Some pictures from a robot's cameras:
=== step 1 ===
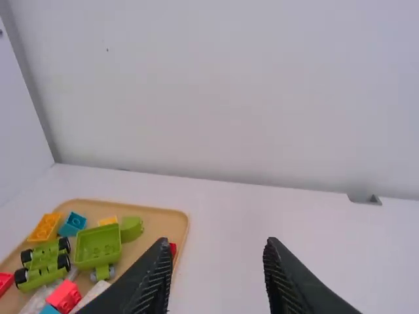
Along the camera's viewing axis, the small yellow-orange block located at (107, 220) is 45.3 centimeters out.
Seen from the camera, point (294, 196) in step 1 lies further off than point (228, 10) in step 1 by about 11.2 centimeters.
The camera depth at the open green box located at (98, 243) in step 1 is 40.6 centimeters.
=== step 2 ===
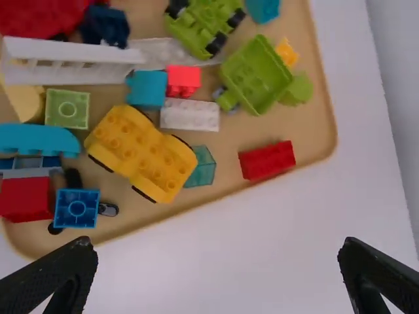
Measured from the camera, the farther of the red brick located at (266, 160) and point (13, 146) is the red brick located at (266, 160).
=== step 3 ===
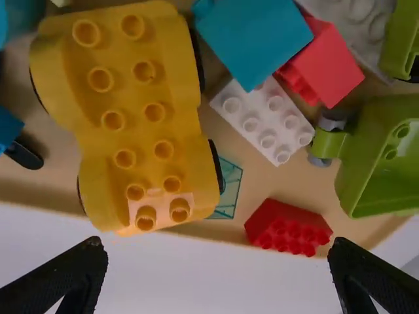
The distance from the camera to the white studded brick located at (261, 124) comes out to 13.8 centimeters.
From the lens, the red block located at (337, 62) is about 10.4 centimeters away.
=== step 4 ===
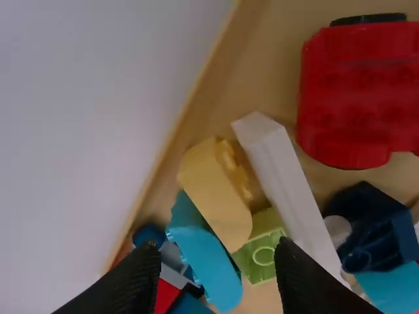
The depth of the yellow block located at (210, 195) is 10.9 centimeters.
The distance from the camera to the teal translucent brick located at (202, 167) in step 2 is 26.0 centimeters.
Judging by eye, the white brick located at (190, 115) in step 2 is 26.8 centimeters from the camera.
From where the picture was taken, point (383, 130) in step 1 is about 51.7 centimeters away.
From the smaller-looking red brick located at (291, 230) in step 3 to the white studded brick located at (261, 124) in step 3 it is 9.3 centimeters.
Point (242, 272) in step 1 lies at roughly 39.9 centimeters from the camera.
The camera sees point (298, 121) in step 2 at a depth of 33.3 centimeters.
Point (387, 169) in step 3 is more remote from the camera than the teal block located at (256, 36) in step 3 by 7.0 centimeters.
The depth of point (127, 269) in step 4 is 6.7 centimeters.
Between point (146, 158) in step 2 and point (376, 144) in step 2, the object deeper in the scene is point (376, 144) in step 2.
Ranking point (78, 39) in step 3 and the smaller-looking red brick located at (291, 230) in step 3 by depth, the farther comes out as the smaller-looking red brick located at (291, 230) in step 3.
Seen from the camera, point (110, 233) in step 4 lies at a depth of 16.0 centimeters.
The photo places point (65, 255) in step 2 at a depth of 7.7 centimeters.
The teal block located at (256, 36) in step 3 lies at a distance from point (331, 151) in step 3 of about 8.7 centimeters.
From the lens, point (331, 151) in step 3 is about 15.0 centimeters away.
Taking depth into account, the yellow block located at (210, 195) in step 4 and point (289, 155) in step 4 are 3.6 centimeters apart.
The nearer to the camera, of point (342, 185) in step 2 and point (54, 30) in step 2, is point (54, 30) in step 2.
